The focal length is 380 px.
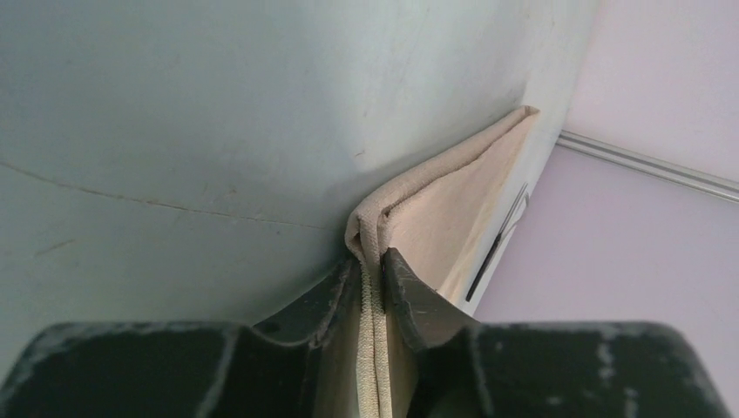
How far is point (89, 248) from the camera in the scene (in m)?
0.061

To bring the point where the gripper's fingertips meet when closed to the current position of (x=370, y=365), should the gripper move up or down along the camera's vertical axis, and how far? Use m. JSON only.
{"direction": "down", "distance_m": 0.044}

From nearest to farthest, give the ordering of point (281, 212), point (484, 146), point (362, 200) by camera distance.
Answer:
point (281, 212) → point (362, 200) → point (484, 146)

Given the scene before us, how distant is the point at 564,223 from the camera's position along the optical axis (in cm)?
82.9

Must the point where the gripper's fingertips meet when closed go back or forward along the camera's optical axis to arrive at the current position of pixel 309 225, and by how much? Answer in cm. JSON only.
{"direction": "back", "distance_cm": 3.4}

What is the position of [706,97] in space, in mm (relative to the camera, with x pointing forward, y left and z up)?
(535, -483, 164)

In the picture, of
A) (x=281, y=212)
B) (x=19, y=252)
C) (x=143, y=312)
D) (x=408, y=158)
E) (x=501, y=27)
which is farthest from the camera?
(x=501, y=27)

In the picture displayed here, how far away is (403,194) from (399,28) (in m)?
0.060

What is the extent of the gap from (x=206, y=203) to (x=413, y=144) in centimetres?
9.6

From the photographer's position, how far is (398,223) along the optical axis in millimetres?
149

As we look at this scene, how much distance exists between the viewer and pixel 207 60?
0.214ft

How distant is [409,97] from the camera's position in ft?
0.440

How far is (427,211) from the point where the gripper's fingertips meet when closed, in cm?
4.0

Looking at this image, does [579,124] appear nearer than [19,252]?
No

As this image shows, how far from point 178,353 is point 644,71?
0.698 m

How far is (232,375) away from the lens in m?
0.032

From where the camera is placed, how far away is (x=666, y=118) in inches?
24.60

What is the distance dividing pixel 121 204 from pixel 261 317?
61mm

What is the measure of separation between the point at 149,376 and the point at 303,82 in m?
0.072

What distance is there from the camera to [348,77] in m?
0.101

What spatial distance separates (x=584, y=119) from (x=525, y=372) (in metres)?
0.860

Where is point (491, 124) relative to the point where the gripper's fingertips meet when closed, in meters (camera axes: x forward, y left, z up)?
(0.103, -0.083, 0.076)

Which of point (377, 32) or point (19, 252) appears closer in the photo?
point (19, 252)

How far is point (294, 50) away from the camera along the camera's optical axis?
0.081 meters

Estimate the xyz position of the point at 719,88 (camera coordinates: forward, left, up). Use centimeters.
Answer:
(51.1, -47.8, 16.8)

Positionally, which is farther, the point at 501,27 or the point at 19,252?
the point at 501,27

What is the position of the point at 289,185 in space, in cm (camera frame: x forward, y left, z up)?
(9.9, 2.2, 0.7)
